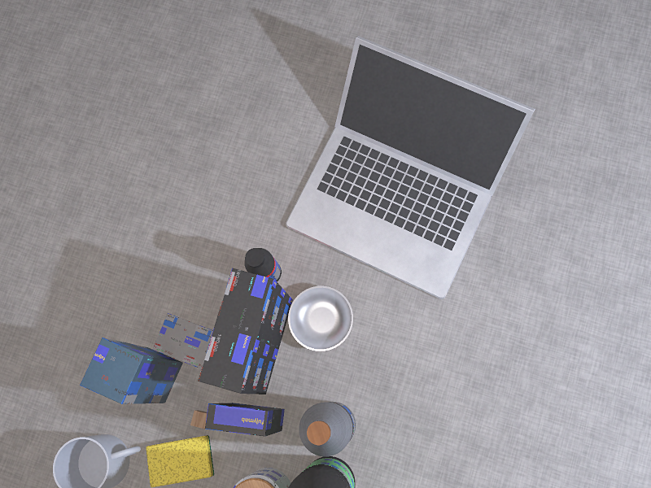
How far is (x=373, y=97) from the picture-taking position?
1236 millimetres

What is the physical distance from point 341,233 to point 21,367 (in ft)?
2.019

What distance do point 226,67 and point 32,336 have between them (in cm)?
60.9

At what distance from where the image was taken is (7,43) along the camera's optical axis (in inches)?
55.75

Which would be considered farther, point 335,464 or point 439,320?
point 439,320

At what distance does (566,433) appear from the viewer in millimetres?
1185

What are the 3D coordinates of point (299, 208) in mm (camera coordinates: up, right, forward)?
(63, -47, 1288)

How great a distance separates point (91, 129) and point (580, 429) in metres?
1.025

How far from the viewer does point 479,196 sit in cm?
126.8

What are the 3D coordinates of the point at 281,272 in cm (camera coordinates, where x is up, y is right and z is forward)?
(-5.0, -7.7, 127.8)

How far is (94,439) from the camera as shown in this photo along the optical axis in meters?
1.150

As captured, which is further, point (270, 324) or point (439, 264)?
point (439, 264)

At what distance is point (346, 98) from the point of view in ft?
4.145

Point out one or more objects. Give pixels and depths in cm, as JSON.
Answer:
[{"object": "bottle", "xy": [327, 428], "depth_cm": 92.3}]

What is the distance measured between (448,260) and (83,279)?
0.656 meters

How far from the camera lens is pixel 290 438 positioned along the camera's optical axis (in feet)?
3.992

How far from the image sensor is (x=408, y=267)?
125.1cm

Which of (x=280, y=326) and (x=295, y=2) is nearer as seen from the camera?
(x=280, y=326)
